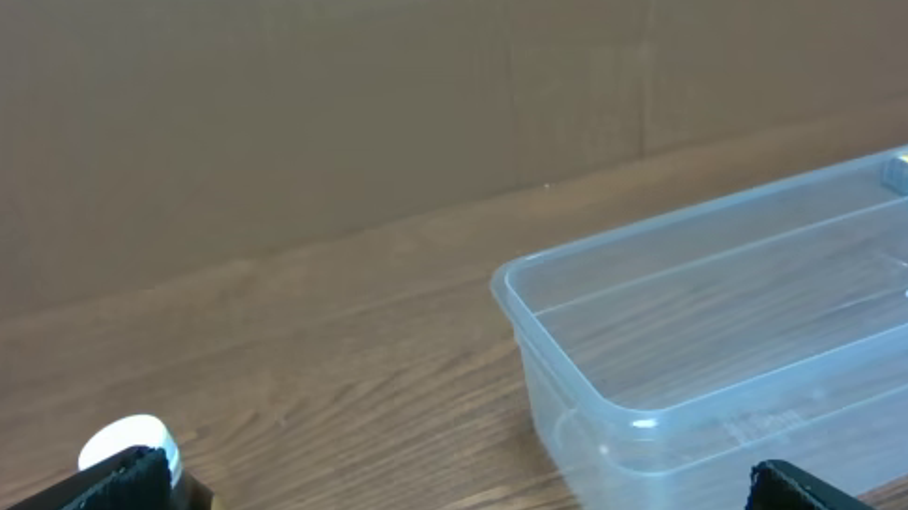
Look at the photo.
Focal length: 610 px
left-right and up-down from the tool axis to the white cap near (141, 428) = left by 113 millimeters and down by 75 millimeters
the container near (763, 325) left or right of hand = right
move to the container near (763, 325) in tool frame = right by 189 millimeters, down by 123 millimeters and forward by 247 millimeters
